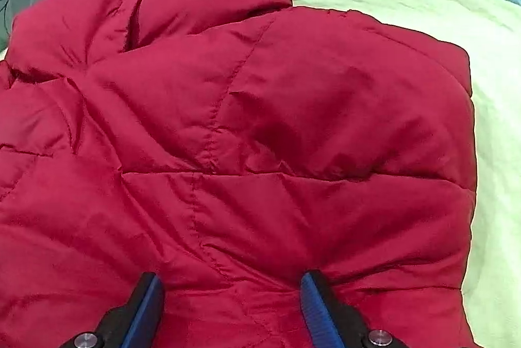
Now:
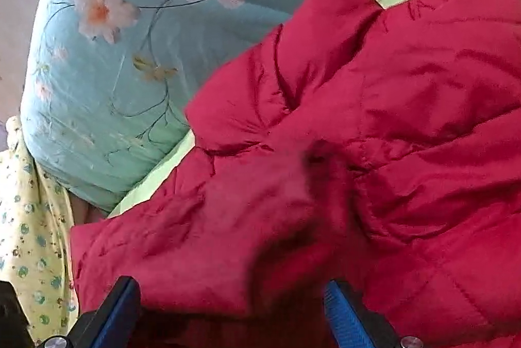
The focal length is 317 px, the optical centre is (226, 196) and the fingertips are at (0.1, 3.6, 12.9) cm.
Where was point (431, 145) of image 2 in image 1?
[305, 175]
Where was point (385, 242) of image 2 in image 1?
[197, 269]
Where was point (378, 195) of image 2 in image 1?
[210, 207]
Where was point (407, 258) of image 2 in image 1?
[220, 302]
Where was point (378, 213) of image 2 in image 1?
[202, 229]
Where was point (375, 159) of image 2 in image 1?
[224, 162]
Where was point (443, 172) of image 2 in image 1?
[306, 214]
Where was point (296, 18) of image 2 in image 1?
out of view
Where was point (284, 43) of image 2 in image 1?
out of view
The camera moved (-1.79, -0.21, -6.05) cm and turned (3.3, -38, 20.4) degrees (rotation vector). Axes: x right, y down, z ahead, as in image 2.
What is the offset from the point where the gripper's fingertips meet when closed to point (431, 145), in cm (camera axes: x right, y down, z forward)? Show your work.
In image 1: (305, 175)
Lens distortion: too large to triangulate
Depth by eye: about 13.4 cm
Right of the camera: about 10.3 cm
Down from the camera: about -2.5 cm
Offset = (right, down, depth) - fingertips = (10.3, -2.5, 13.4) - (0.1, 3.6, 12.9) = (10.2, -6.1, 0.5) cm
Is that point where the fingertips would close? no
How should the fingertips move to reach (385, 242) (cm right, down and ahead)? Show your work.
In image 1: (197, 269)
Lens distortion: too large to triangulate
Depth by eye: about 15.3 cm
Right of the camera: about 8.5 cm
Down from the camera: about 2.5 cm
Offset = (right, down, depth) - fingertips = (8.5, 2.5, 15.3) - (0.1, 3.6, 12.9) = (8.4, -1.1, 2.4) cm
Is that point where the fingertips would close? no
